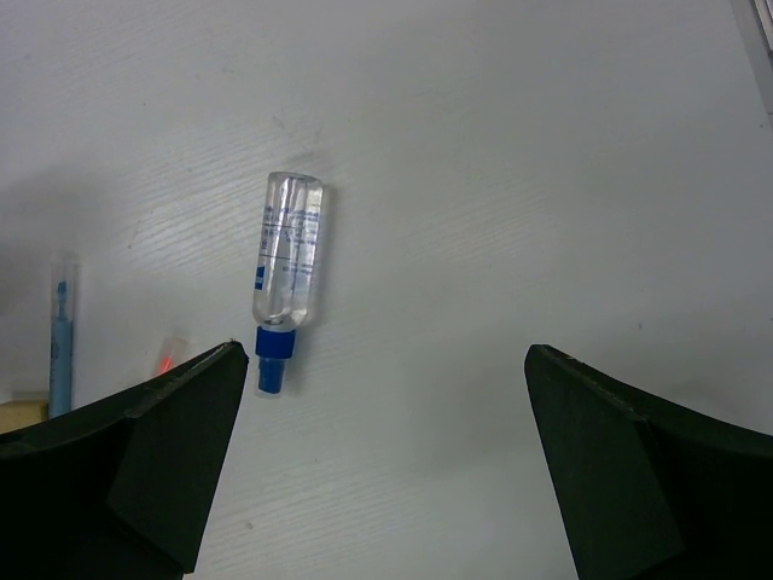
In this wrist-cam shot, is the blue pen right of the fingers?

no

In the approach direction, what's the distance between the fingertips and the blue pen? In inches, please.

5.1in

